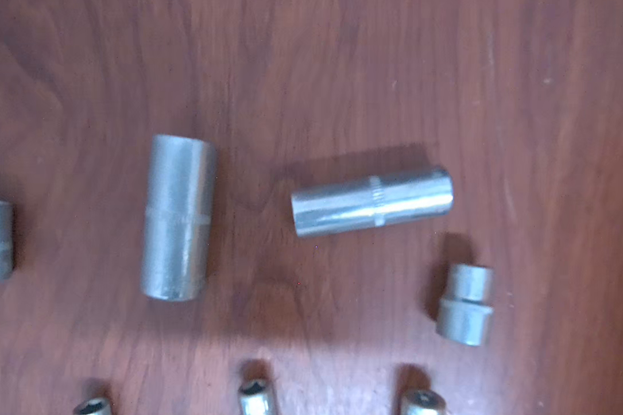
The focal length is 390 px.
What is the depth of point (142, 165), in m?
0.130
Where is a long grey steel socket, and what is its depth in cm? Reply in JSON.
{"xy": [184, 158], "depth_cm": 11.2}
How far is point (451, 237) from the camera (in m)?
0.129
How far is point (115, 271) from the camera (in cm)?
13.5
